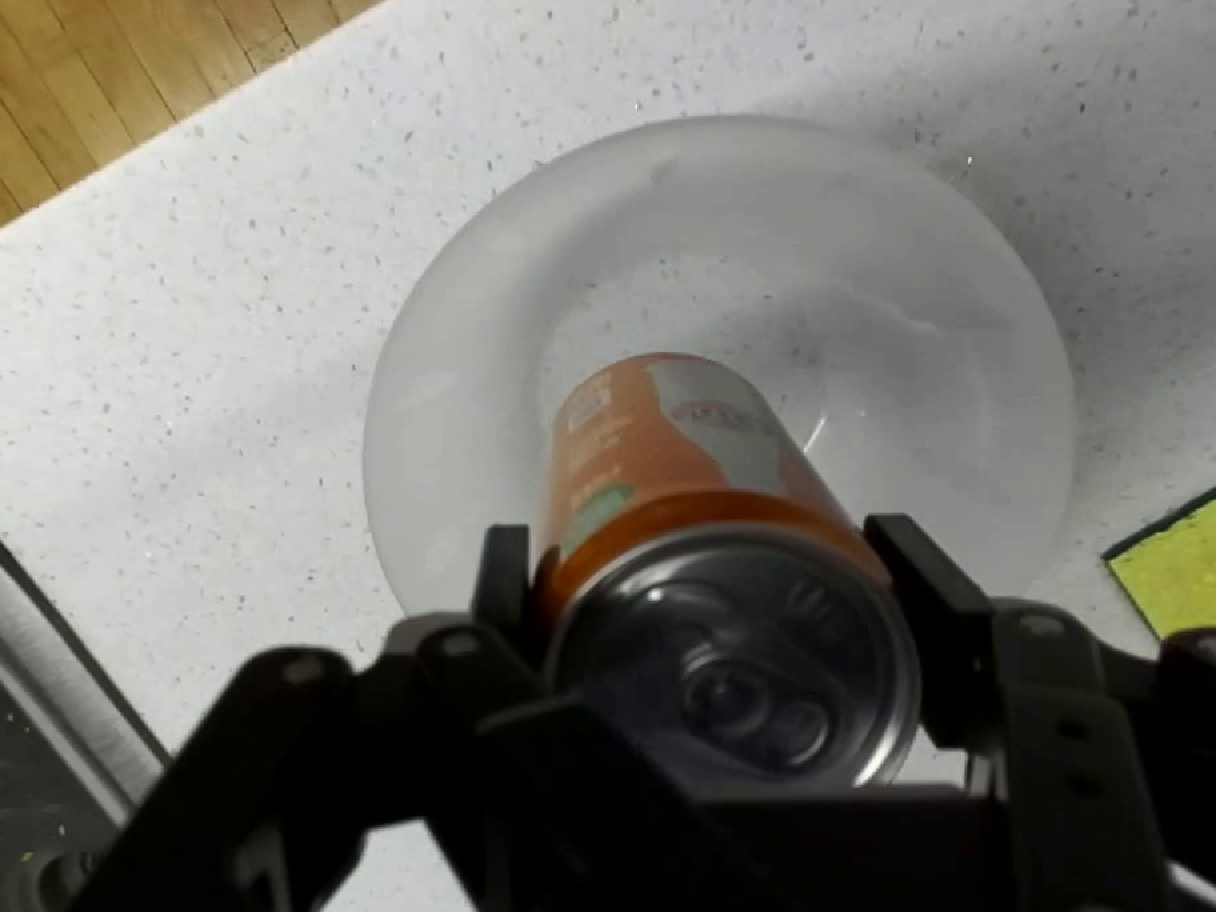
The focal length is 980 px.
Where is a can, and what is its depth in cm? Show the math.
Pixel: (731, 642)
Edge pixels: (536, 596), (874, 554)
Size in pixels = √((874 − 536)² + (596 − 554)²) = 341 px
Real size ≈ 4.7 cm
Distance = focal length × real size / size in pixels = 980 × 4.7 / 341 = 13.5 cm
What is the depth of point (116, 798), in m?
0.444
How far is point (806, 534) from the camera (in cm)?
13.0
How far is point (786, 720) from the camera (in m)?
0.133
